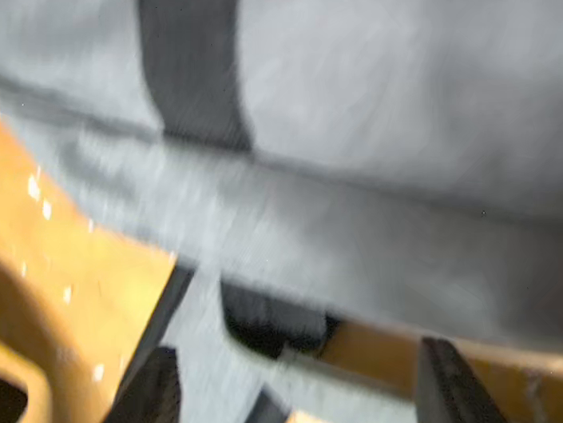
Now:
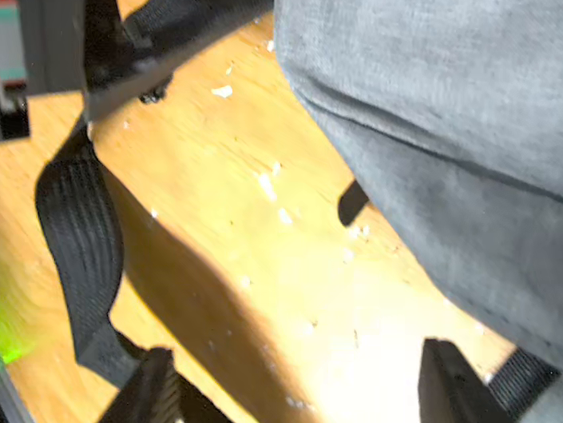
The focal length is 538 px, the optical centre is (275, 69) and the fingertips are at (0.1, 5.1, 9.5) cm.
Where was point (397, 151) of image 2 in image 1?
[48, 121]
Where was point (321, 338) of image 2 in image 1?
[77, 296]
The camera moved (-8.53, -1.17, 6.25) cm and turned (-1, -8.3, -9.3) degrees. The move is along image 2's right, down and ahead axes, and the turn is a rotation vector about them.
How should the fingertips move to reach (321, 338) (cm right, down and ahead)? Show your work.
Same point in image 1: (77, 296)
Lens distortion: small
Corrected for the turn = (77, 296) rotated by (1, 8.3, 9.3) degrees = (131, 248)
Parallax in x = 131 - 321 = -190 px
Pixels from centre = 131 - 275 = -144 px
Depth = (focal length * move right - pixels from centre * move ahead) / parallax = (538 * (-8.53) - (-144) * 6.25) / (-190) = (-4589.14 - (-900)) / (-190) = -3689.14 / (-190) = 19.4 cm
Right of the camera ≈ 1.7 cm
Down from the camera ≈ 9.1 cm
From the fingertips = (right, down, depth) - fingertips = (1.7, 9.1, 19.4) - (0.1, 5.1, 9.5) = (1.6, 4.0, 9.9) cm
Between the fingers? no
